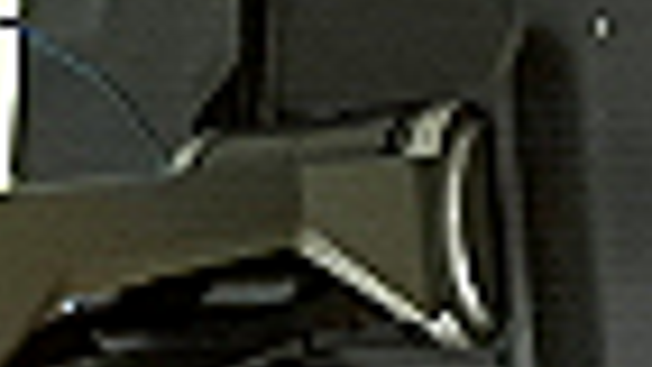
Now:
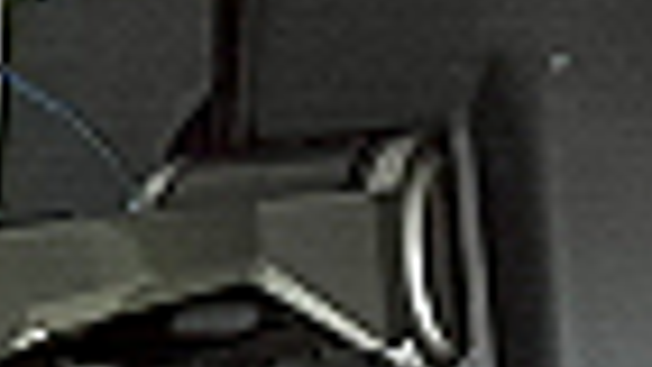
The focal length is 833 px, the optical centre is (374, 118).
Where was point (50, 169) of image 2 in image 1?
[76, 141]
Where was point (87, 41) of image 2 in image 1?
[111, 13]
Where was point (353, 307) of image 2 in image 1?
[396, 278]
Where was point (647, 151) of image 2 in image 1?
out of view
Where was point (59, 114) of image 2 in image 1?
[88, 78]
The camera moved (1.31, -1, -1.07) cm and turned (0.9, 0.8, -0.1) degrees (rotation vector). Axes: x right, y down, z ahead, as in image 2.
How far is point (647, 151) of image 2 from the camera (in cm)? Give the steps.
Match in image 1: out of view, so can't triangulate
Depth ≈ 42.3 cm
